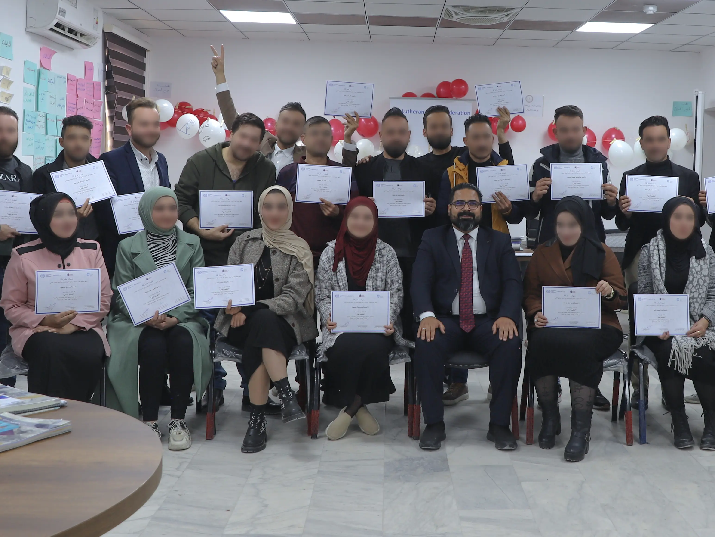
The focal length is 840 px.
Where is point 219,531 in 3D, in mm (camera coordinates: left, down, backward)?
(486, 947, -3133)

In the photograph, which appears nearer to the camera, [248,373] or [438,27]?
[248,373]

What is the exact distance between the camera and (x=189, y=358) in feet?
13.6

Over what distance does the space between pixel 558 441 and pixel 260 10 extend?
4959 millimetres

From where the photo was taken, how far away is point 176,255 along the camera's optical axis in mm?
4290

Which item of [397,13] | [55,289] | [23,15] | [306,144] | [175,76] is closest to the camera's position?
[55,289]

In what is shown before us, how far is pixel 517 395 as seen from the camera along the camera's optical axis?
4.54 meters

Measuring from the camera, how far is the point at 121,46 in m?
8.21

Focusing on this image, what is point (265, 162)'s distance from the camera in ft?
15.5

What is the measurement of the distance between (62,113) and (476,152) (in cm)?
373

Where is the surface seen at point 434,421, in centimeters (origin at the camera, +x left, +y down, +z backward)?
(-38, 74, -406)

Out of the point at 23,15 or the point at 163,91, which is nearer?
the point at 23,15

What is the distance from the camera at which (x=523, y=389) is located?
13.7 ft

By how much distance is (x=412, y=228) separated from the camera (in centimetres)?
465

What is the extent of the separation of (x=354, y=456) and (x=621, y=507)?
129 centimetres

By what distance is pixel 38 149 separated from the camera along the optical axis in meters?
6.36

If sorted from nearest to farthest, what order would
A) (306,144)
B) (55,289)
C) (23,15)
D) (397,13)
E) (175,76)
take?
(55,289)
(306,144)
(23,15)
(397,13)
(175,76)

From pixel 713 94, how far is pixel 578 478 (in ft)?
20.8

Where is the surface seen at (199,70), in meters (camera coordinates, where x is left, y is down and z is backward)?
(1.62, -2.06, -9.08)

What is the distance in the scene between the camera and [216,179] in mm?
4622

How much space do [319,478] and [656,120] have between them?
8.54 ft

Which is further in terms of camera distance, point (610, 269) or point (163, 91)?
point (163, 91)

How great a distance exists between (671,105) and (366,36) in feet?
11.3
